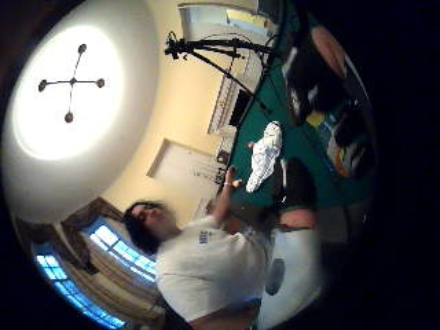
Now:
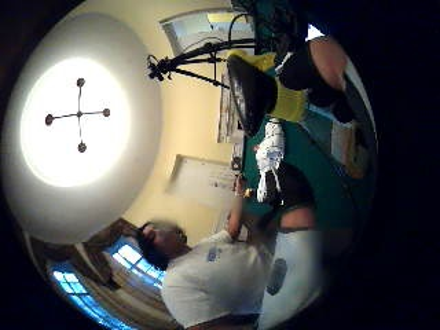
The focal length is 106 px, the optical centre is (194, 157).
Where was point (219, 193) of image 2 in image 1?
[200, 182]
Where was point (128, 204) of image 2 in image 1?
[108, 183]
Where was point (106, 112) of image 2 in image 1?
[100, 82]
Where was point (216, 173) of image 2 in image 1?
[200, 163]
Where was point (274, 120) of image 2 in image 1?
[276, 122]
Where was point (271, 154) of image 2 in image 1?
[269, 151]
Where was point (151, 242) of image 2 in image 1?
[141, 223]
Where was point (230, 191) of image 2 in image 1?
[210, 182]
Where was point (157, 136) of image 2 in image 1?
[147, 117]
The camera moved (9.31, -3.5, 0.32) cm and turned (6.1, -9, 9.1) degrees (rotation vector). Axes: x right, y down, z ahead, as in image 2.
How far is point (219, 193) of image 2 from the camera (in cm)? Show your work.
In image 1: (200, 182)
Lens distortion: small
Corrected for the turn = (200, 182) rotated by (-6.1, 9, -9.1) degrees = (222, 192)
Shift in x = 222 - 219 = 3 px, too small to triangulate
Estimated depth: about 318.4 cm
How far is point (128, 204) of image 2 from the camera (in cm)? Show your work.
In image 1: (108, 183)
Lens distortion: too large to triangulate
Estimated depth: about 297.8 cm
